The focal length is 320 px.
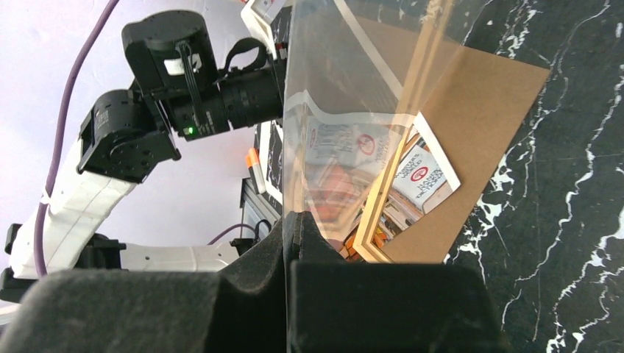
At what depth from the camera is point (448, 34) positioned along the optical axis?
1.139 feet

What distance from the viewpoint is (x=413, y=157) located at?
0.399 meters

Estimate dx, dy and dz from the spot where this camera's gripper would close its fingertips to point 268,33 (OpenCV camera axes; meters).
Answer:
(-0.037, -0.167, 0.175)

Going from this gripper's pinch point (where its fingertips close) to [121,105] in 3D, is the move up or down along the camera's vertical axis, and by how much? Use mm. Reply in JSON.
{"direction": "up", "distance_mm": 88}

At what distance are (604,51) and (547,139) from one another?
2.89 inches

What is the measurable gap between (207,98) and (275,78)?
70 mm

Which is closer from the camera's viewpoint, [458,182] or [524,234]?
[524,234]

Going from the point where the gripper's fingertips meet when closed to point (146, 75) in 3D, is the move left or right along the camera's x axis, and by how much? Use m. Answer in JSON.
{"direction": "left", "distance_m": 0.134}

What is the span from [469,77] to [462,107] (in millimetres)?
31

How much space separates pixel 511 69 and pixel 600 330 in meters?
0.233

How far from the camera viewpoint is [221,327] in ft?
0.118

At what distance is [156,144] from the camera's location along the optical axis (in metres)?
0.303

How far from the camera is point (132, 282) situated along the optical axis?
33 millimetres

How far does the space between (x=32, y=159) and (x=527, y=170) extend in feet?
2.688

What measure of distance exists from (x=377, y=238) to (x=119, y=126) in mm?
348

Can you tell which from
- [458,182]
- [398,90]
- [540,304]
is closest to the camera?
[540,304]

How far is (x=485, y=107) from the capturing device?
31.8cm

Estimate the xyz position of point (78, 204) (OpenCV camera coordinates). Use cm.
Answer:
(-24.4, 2.6, 32.9)

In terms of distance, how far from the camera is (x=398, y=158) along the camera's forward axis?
1.378 feet

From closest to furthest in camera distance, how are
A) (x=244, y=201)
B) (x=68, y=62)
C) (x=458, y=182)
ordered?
(x=458, y=182)
(x=68, y=62)
(x=244, y=201)

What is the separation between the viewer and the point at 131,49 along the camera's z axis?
249mm

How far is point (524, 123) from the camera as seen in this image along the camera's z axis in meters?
0.291

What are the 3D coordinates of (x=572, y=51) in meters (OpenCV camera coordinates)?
(0.212, -0.105, 0.257)

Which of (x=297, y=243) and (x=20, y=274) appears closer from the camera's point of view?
(x=297, y=243)

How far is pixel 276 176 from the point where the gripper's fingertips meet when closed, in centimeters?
59.4

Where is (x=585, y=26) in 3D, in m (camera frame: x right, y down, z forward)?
(0.216, -0.121, 0.250)

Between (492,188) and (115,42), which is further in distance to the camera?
(115,42)
